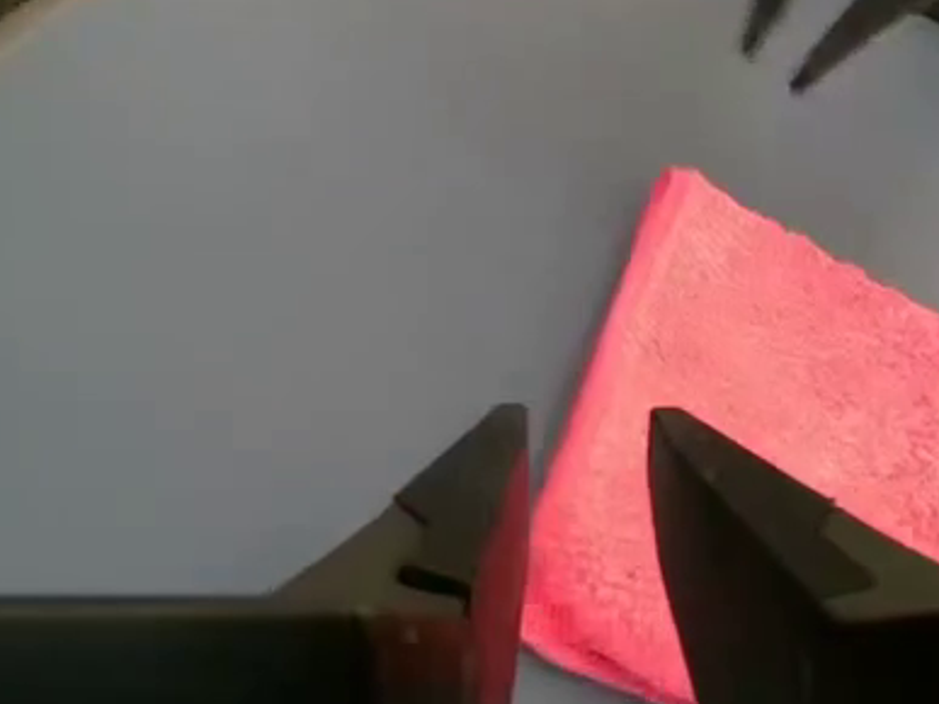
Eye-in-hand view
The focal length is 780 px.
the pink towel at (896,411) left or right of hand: right
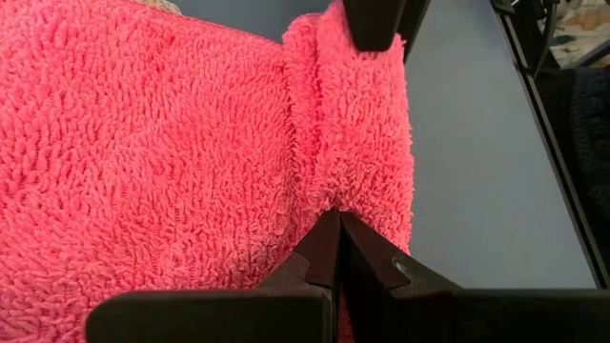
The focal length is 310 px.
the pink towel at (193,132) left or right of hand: left
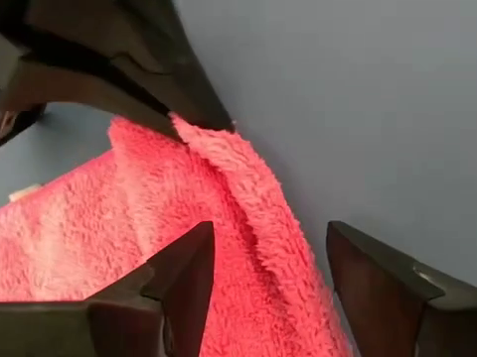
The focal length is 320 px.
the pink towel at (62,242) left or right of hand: left
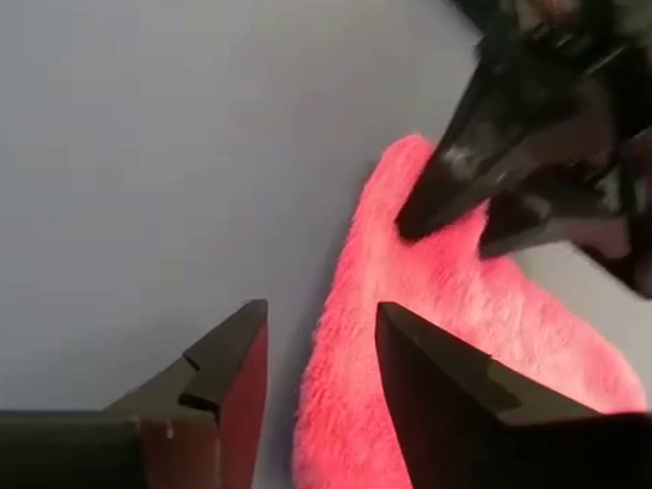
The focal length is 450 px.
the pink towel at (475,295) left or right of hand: right
